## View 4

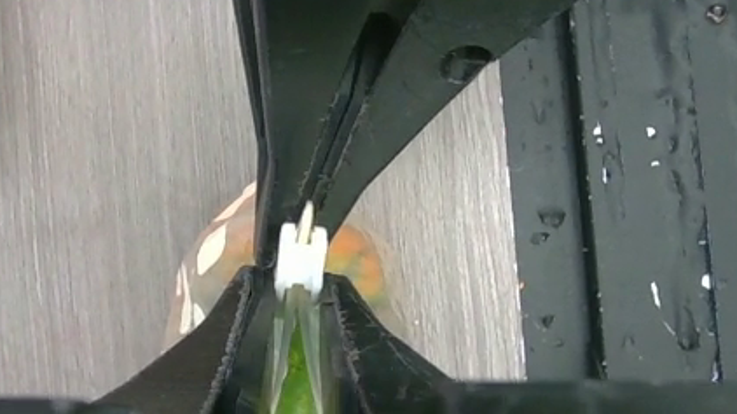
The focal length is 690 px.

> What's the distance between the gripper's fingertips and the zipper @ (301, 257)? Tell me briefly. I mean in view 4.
roughly 7 mm
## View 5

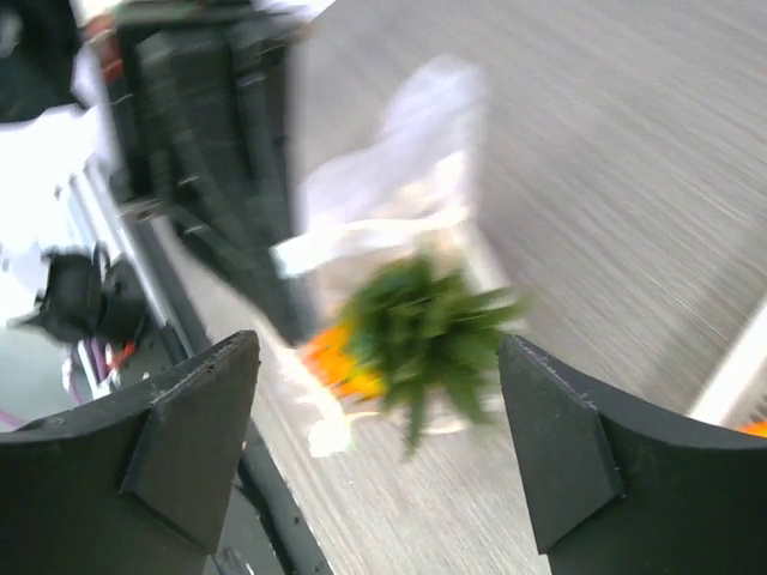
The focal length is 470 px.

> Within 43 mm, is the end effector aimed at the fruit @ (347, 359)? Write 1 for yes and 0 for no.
0
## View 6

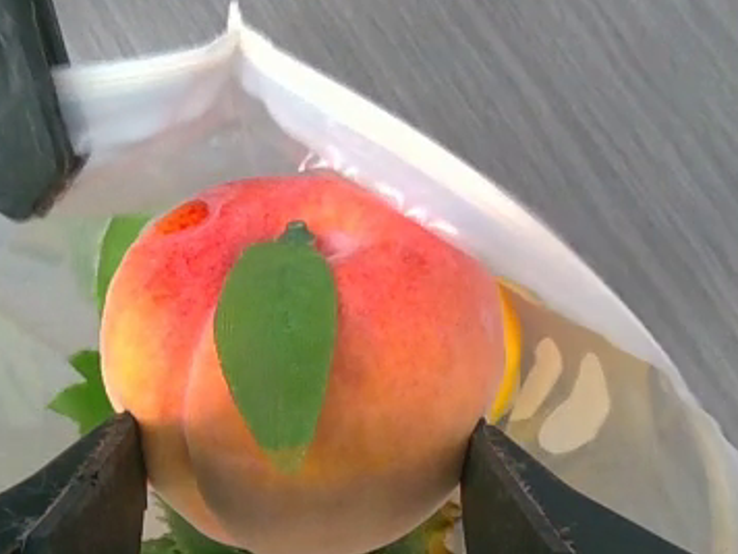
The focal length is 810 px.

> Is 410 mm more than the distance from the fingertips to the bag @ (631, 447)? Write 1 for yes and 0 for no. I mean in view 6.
1
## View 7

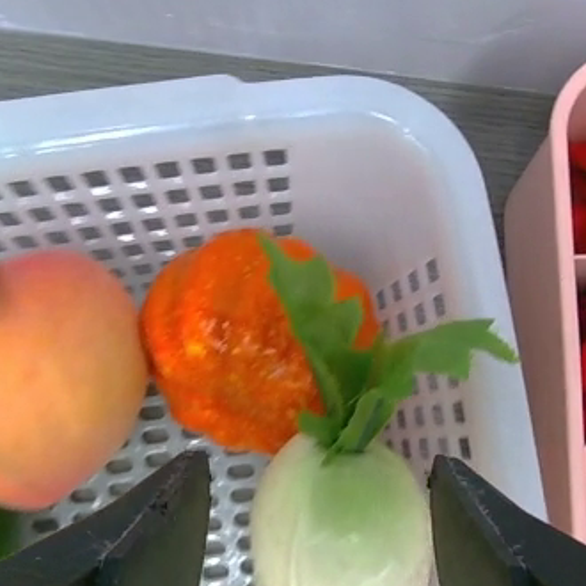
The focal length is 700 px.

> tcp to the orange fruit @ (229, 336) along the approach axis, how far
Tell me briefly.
61 mm from the fingertips.
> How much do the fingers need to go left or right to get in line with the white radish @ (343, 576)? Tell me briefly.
Probably 7 mm to the right.
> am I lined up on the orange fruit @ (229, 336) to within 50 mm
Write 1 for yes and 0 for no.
1
